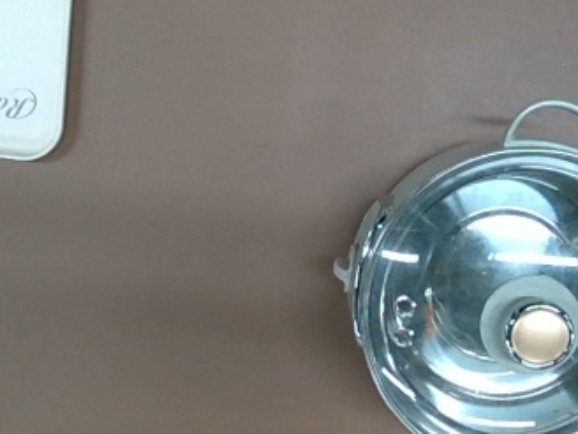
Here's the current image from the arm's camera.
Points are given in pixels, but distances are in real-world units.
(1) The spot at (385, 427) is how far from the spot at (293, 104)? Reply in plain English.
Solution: 31.4 cm or so.
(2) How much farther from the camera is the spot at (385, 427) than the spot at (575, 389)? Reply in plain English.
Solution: Depth difference is 11.3 cm.
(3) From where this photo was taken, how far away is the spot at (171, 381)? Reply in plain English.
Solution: 66.6 cm from the camera.
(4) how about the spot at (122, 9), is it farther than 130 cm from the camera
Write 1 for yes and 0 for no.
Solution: 0
